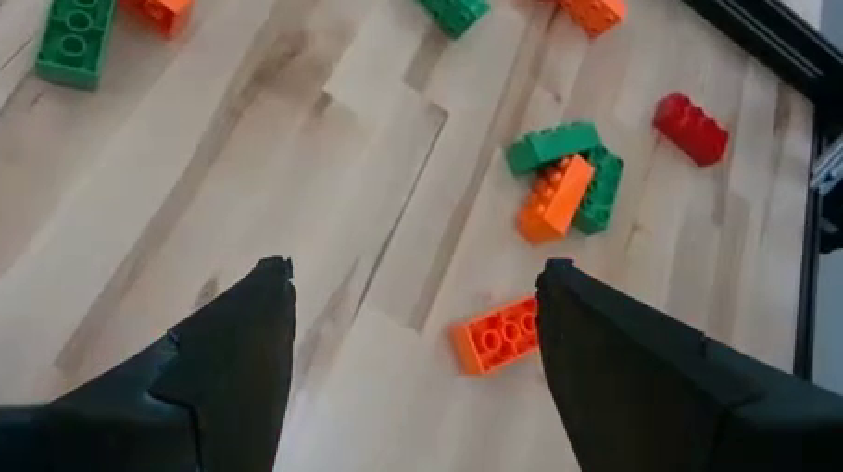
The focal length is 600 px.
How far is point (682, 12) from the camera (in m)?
0.59
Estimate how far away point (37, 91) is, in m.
0.33
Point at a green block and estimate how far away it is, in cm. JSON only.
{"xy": [71, 54], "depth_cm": 32.6}
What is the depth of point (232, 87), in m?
0.38
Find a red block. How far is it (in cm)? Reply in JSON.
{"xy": [684, 124], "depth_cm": 51.0}
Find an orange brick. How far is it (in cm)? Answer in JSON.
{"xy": [495, 339], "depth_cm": 37.3}
